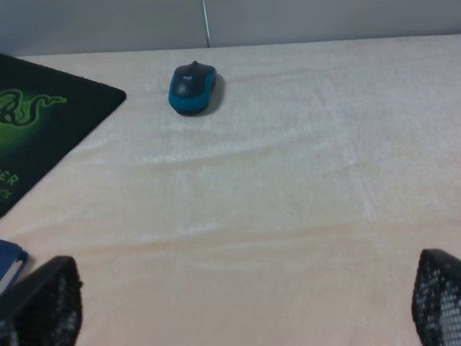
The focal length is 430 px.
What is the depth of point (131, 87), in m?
0.618
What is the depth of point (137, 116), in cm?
57.3
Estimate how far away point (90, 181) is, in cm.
50.0
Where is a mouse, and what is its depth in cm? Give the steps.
Position in the image: (192, 81)
Endpoints: (170, 82), (210, 94)
Span in the image = √((210 − 170)² + (94 − 82)²) = 42 px
Physical span ≈ 5.4 cm
Depth = focal length × physical span ÷ span in the image = 430 × 5.4 ÷ 42 = 55.3 cm
